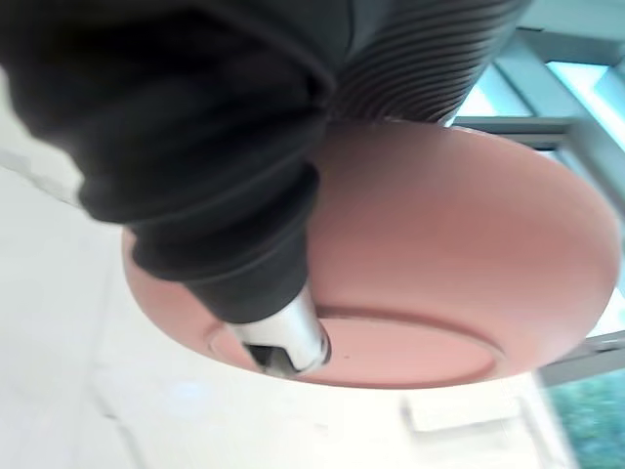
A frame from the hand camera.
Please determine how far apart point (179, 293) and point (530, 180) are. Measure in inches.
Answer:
4.9
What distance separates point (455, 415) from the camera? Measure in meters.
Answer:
0.526
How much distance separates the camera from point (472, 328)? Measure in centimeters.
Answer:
8.6
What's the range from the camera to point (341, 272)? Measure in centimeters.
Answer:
8.4
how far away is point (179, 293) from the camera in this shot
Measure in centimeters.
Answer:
11.9
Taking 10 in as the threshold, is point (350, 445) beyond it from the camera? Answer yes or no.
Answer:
Yes.
